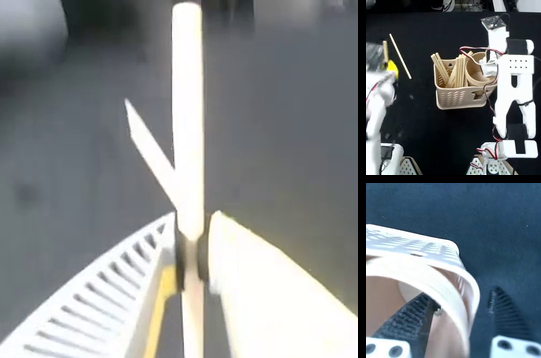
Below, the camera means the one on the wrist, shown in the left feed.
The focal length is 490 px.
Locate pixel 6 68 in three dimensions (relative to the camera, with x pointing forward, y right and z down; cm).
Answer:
(48.9, -16.9, -10.8)

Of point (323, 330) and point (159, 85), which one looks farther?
point (159, 85)

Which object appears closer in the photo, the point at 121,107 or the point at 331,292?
the point at 331,292

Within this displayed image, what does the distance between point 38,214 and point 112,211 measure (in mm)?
58

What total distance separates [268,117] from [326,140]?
0.052 metres

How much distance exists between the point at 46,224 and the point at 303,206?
19.6 cm

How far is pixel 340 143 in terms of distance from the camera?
393mm

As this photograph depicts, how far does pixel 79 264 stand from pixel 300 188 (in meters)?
0.173

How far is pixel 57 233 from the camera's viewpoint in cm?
38.3

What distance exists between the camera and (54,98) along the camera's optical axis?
459mm

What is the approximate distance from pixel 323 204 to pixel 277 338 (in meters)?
0.295

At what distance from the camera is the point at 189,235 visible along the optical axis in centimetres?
13.0

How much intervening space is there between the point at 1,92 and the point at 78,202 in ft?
0.509

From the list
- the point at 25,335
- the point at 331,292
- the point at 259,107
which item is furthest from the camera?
the point at 259,107

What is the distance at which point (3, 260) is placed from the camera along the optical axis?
0.377 m

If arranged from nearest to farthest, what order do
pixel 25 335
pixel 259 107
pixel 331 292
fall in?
pixel 25 335 < pixel 331 292 < pixel 259 107

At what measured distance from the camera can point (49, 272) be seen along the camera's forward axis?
36.6cm

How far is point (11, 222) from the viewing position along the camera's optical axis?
39.3cm

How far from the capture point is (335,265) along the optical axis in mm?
339

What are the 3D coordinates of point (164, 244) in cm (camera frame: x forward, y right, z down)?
(11.3, -0.3, 1.5)

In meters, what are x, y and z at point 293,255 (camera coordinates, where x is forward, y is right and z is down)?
(0.347, 0.081, 0.054)

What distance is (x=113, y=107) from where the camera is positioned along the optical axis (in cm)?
44.3

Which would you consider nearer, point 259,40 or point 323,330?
point 323,330
